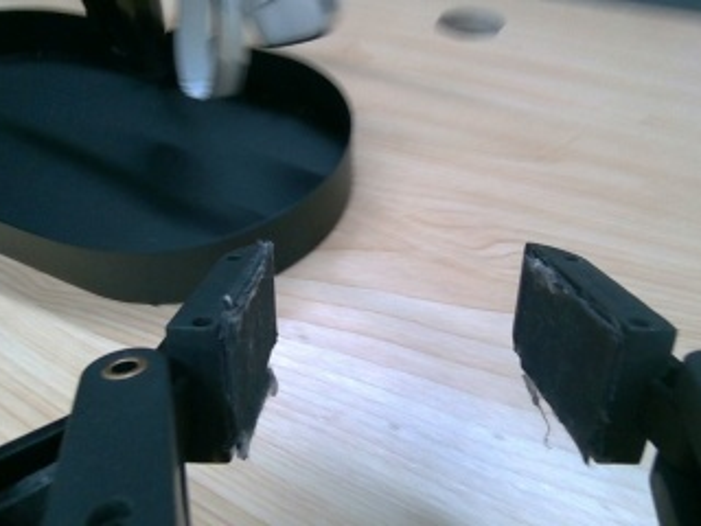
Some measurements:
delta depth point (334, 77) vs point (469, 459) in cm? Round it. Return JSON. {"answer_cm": 16}
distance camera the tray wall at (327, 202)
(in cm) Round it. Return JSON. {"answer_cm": 20}
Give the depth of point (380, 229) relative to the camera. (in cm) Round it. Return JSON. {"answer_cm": 21}
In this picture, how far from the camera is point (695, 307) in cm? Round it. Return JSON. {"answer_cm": 18}
